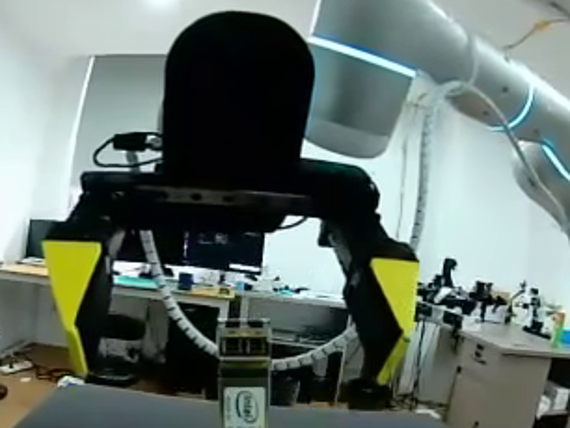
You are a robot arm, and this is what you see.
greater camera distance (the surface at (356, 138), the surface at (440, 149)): the surface at (440, 149)
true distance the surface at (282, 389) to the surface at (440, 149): 2.34 metres
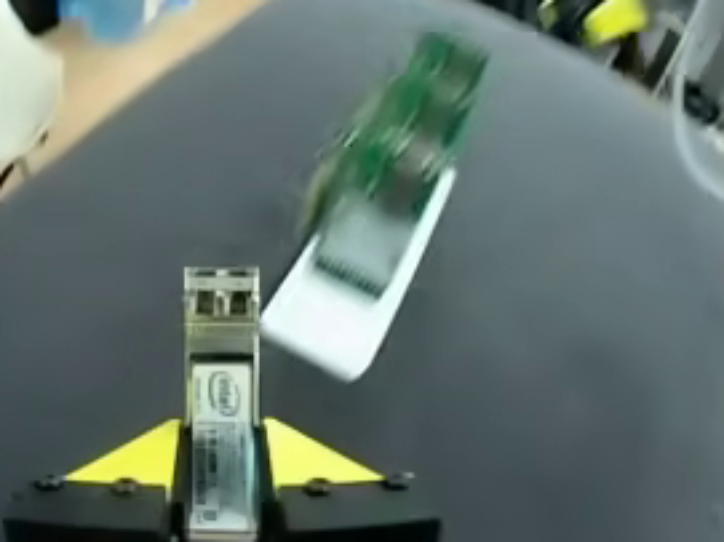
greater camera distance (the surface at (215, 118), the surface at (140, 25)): the surface at (140, 25)
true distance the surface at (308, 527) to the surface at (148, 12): 2.09 metres
